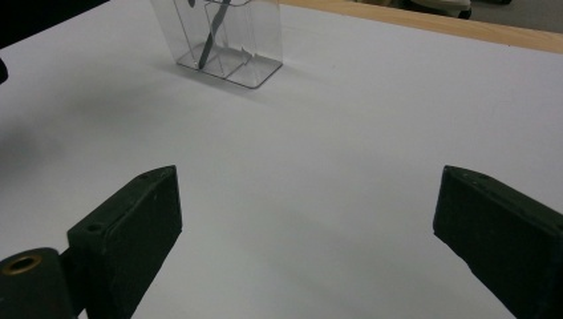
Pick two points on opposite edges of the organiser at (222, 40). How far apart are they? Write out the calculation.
True size ~ 13.4 cm
Edge pixels: (167, 44), (282, 44)
Size in the image = 282 - 167 = 115 px
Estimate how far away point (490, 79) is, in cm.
28.5
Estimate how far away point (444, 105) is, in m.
0.267
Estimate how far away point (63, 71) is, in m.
0.364
